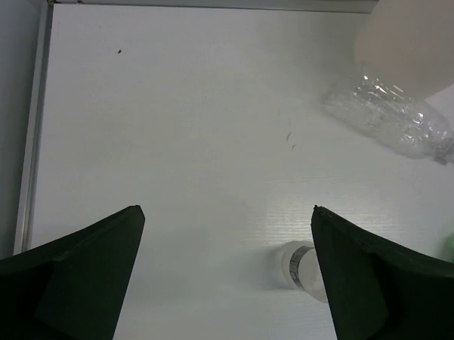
sideways offset the metal rail at 35,130 vs gripper Answer: Left 0.276 m
How far should I advance the hand so its fingertips are level with the metal rail at 35,130? Answer: ~0.234 m
